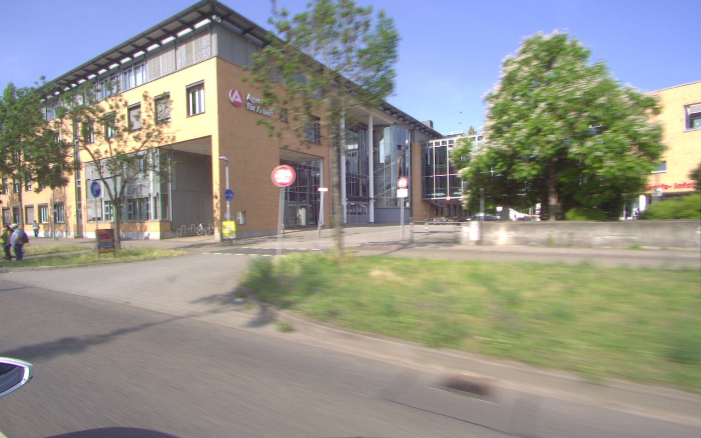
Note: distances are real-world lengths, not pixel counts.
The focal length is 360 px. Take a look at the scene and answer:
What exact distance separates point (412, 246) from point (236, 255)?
708 cm

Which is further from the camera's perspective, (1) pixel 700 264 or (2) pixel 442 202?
(2) pixel 442 202

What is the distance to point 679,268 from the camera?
321 inches

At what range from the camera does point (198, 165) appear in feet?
94.6

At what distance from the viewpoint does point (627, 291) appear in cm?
605

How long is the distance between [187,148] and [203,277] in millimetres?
19950

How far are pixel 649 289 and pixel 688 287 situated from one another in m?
0.76

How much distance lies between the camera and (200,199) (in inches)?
1144

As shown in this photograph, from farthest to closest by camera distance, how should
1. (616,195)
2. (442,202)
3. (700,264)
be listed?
(442,202), (616,195), (700,264)

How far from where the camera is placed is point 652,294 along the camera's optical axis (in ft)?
19.3

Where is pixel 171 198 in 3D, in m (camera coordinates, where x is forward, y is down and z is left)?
(26.98, -1.96, 13.51)

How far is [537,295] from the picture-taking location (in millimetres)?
6094

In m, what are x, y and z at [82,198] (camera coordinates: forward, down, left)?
(33.58, -2.50, 25.16)

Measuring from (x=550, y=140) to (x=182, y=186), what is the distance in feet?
81.6

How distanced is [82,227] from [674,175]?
56162 mm

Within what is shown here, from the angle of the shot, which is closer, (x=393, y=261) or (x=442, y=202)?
(x=393, y=261)

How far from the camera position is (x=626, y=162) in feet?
42.1

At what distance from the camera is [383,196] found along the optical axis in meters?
48.7

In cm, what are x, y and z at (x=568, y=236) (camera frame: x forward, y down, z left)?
(1257, 36, -763)

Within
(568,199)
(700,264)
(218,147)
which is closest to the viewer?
(700,264)

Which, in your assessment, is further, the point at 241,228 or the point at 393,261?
the point at 241,228

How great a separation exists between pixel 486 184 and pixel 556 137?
5340mm

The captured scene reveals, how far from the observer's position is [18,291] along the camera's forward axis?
875cm
